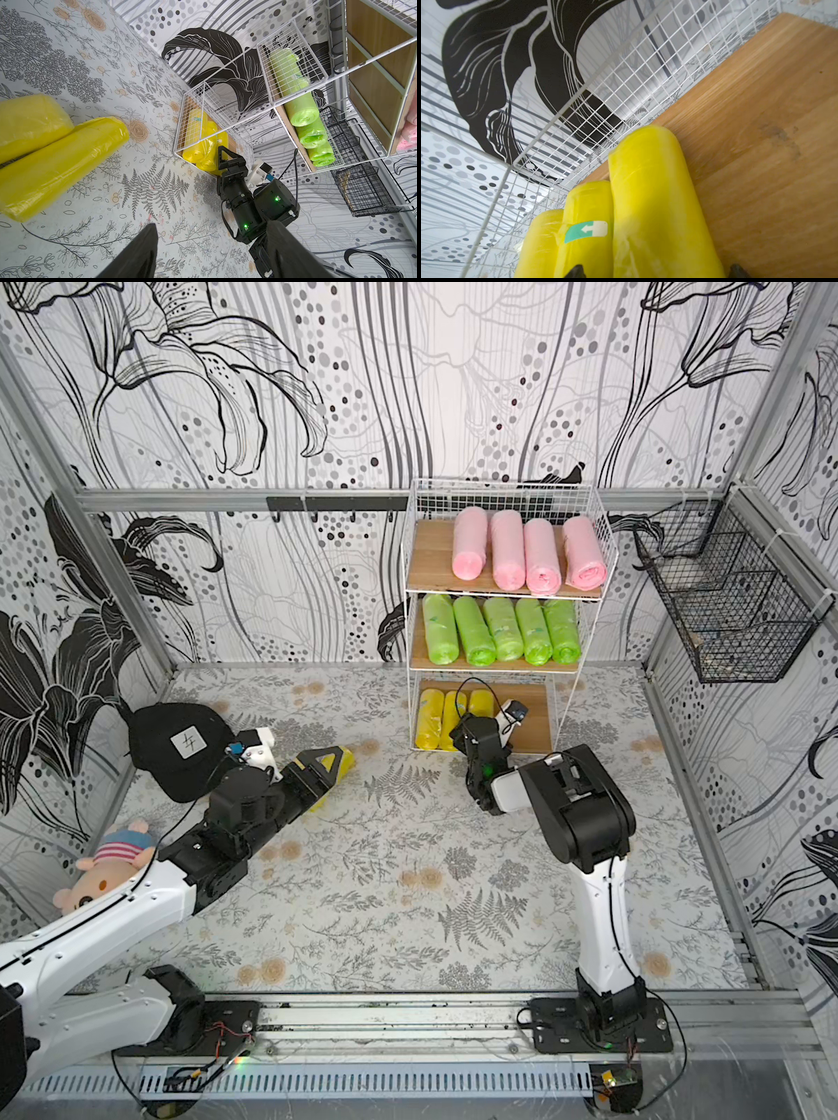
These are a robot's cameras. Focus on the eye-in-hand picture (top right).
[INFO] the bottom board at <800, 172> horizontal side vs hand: right
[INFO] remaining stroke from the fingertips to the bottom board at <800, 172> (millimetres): 26
